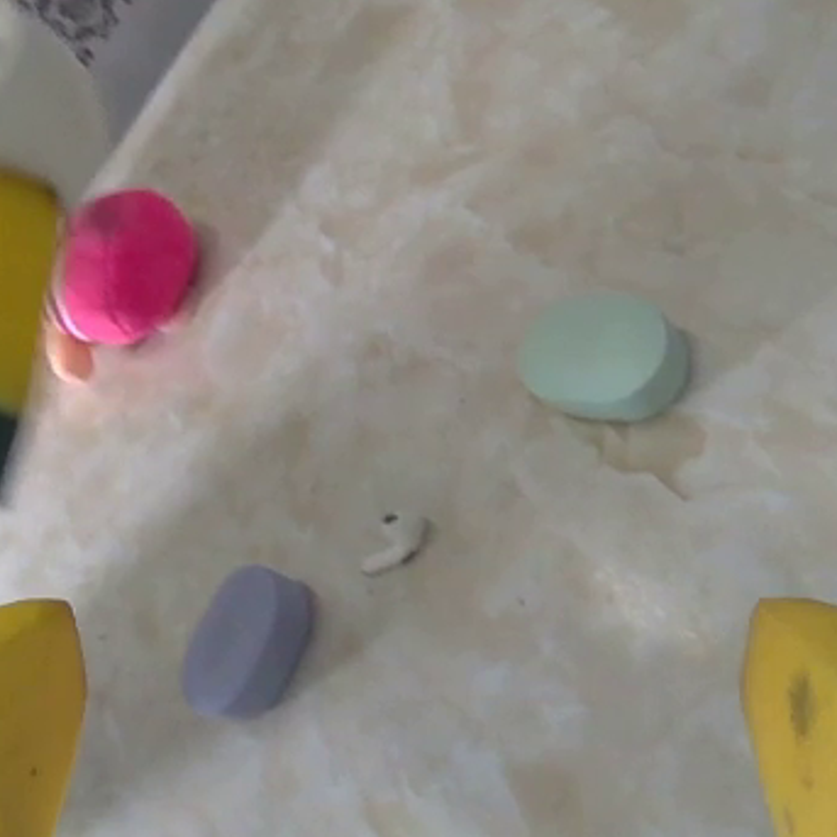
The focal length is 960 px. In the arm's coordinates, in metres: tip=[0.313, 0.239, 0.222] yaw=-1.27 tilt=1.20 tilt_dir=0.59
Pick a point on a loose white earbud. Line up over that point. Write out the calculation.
Loose white earbud: at (396, 540)
Spot straight below the gripper: right of the picture
Gap right in the picture ≈ -0.156 m
Gap up in the picture ≈ 0.118 m
Picture right, in the arm's axes = (cos(yaw), sin(yaw)) = (cos(-1.27), sin(-1.27)) = (0.296, -0.955)
Picture up, in the arm's axes = (-sin(yaw), cos(yaw)) = (0.955, 0.296)
Move = gap right · picture right + gap up · picture up = -0.156 · (0.296, -0.955) + 0.118 · (0.955, 0.296) = (0.067, 0.184) m
Target = tip + move = (0.313, 0.239) + (0.067, 0.184) = (0.380, 0.423) m
Length of the move = √(0.067² + 0.184²) = 0.196 m
Lined up already (within 0.02 m)? 0.196 ≥ 0.02, so no
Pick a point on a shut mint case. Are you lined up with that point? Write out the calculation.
Shut mint case: at (603, 357)
Spot straight below the gripper: right of the picture
Gap right in the picture ≈ -0.053 m
Gap up in the picture ≈ 0.152 m
Picture right, in the arm's axes = (cos(yaw), sin(yaw)) = (cos(-1.27), sin(-1.27)) = (0.296, -0.955)
Picture up, in the arm's axes = (-sin(yaw), cos(yaw)) = (0.955, 0.296)
Move = gap right · picture right + gap up · picture up = -0.053 · (0.296, -0.955) + 0.152 · (0.955, 0.296) = (0.129, 0.096) m
Target = tip + move = (0.313, 0.239) + (0.129, 0.096) = (0.442, 0.335) m
Length of the move = √(0.129² + 0.096²) = 0.161 m
Lined up (within 0.02 m)? 0.161 ≥ 0.02, so no
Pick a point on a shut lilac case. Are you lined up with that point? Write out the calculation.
Shut lilac case: at (242, 638)
Spot straight below the gripper: right of the picture
Gap right in the picture ≈ -0.217 m
Gap up in the picture ≈ 0.088 m
Picture right, in the arm's axes = (cos(yaw), sin(yaw)) = (cos(-1.27), sin(-1.27)) = (0.296, -0.955)
Picture up, in the arm's axes = (-sin(yaw), cos(yaw)) = (0.955, 0.296)
Move = gap right · picture right + gap up · picture up = -0.217 · (0.296, -0.955) + 0.088 · (0.955, 0.296) = (0.020, 0.233) m
Target = tip + move = (0.313, 0.239) + (0.020, 0.233) = (0.333, 0.472) m
Length of the move = √(0.020² + 0.233²) = 0.234 m
Lined up (within 0.02 m)? 0.234 ≥ 0.02, so no
